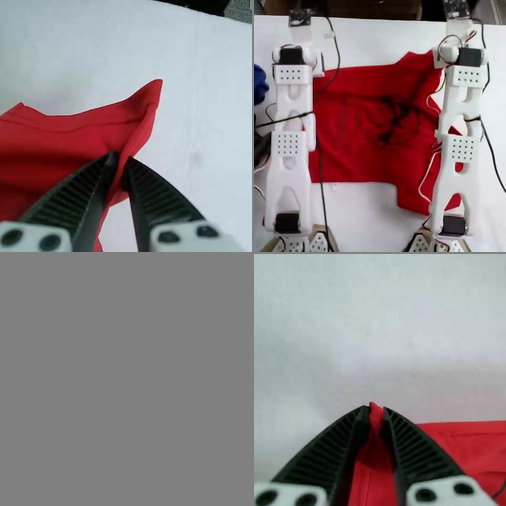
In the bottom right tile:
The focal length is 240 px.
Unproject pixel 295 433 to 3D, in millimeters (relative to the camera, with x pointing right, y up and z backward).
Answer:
(-65, -41, -184)

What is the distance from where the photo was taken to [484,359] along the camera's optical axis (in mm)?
188

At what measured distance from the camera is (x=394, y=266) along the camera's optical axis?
0.619ft

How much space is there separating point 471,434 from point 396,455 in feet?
0.324

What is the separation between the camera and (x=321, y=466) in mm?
87

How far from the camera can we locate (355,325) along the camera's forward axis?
0.187 metres

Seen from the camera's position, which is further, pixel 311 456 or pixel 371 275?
pixel 371 275

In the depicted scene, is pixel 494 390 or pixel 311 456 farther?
pixel 494 390

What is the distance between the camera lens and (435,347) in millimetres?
188

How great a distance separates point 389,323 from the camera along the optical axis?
18.8 centimetres

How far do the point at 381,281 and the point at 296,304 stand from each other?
0.227ft

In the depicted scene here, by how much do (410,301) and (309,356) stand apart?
9.1 centimetres

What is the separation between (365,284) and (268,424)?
13.1cm

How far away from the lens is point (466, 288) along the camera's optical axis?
190 mm

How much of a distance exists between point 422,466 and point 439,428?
9.2 centimetres

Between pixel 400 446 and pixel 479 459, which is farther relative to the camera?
pixel 479 459

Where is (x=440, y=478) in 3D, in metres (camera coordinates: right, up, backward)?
(0.020, -0.033, -0.080)

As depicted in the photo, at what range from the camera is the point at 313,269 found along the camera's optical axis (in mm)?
187

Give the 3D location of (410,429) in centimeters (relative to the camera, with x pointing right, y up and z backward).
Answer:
(1.4, -2.3, -11.1)

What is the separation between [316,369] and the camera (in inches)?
7.30

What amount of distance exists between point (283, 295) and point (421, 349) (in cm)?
11.6
